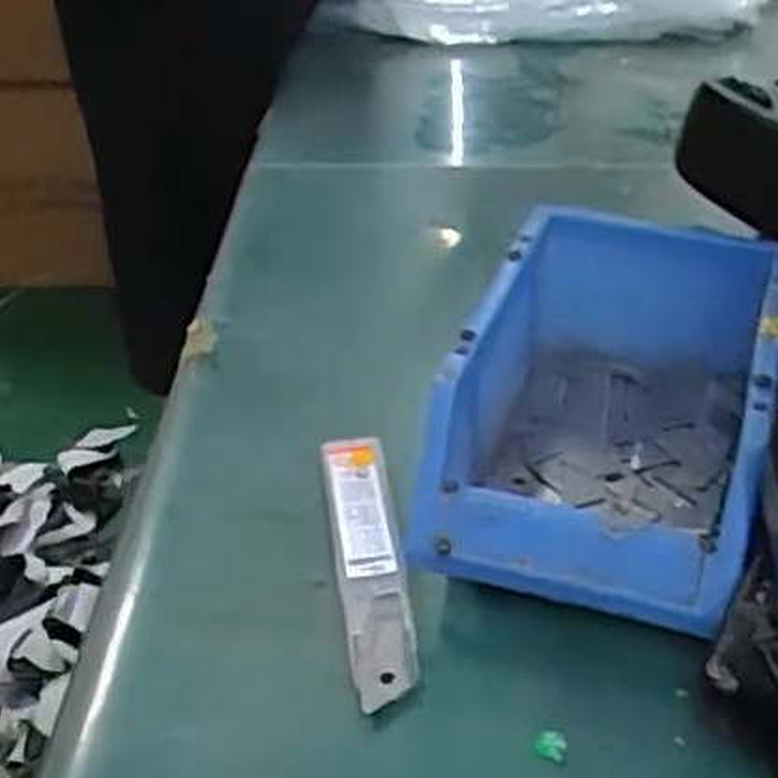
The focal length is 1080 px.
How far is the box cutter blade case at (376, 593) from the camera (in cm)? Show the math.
Opposite edges: (343, 438), (389, 705)
Real size ≈ 10.2 cm
Size in pixels = √((389 − 343)² + (705 − 438)²) = 271 px
Distance from the camera = focal length × real size / size in pixels = 1080 × 10.2 / 271 = 40.6 cm
